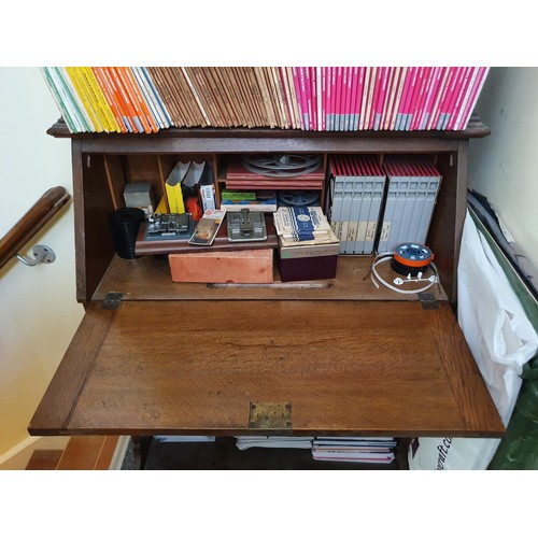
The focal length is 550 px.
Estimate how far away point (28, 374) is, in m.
1.420
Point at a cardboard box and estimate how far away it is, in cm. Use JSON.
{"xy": [224, 267], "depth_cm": 104.2}
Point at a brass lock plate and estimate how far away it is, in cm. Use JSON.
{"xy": [270, 415], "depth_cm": 84.0}
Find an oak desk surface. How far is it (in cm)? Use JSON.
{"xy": [268, 368], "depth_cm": 90.2}
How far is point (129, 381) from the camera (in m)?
0.888
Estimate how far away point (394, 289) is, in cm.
104.2
